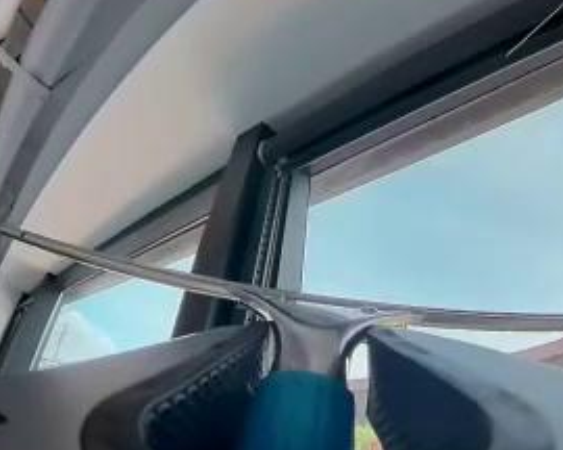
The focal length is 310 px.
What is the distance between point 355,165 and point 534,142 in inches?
12.02

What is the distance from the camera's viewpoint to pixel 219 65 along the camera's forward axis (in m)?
0.52

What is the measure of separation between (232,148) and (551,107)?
0.59 metres

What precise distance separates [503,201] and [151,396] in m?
0.49

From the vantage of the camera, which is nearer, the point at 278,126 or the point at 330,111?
the point at 330,111

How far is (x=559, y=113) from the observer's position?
1.155ft

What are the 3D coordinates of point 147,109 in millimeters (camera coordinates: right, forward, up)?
(-289, 617, 236)

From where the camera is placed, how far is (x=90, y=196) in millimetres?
916

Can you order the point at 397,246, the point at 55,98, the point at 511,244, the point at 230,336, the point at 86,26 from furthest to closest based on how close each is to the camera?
1. the point at 55,98
2. the point at 86,26
3. the point at 397,246
4. the point at 511,244
5. the point at 230,336

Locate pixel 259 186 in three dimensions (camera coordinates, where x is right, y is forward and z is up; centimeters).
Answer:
(-3.8, 53.8, 6.5)

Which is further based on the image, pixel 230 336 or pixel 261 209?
pixel 261 209

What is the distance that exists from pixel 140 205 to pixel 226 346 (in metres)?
0.92

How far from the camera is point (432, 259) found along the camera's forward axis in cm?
44.6

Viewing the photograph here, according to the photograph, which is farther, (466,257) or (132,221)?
(132,221)

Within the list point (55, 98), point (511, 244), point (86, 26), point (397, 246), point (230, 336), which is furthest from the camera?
point (55, 98)

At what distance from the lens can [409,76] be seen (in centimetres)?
38.8

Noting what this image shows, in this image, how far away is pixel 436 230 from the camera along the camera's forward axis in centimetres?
45.6

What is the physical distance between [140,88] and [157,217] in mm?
437

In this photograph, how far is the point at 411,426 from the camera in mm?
87

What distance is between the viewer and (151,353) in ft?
0.28

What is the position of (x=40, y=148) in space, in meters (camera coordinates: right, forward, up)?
(-0.997, 1.123, 0.276)

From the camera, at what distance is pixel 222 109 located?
0.60m

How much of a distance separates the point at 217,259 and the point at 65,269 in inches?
59.41
